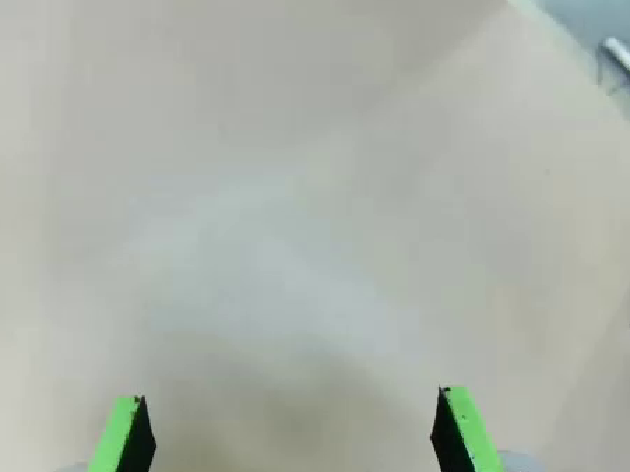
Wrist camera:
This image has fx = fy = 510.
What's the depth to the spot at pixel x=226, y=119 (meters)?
0.261
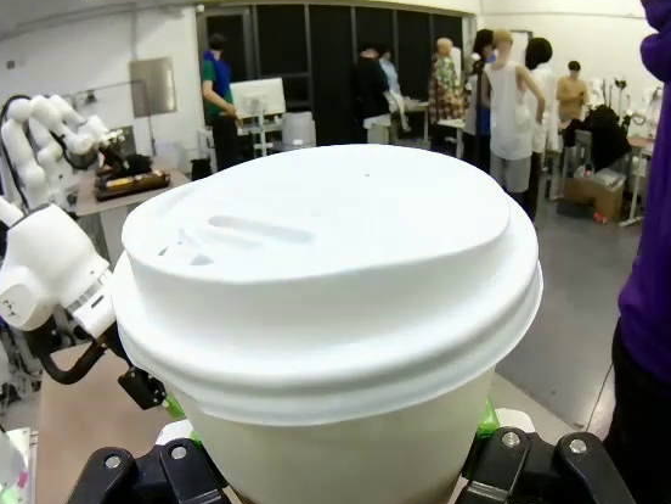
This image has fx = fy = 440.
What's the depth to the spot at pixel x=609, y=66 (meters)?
4.980
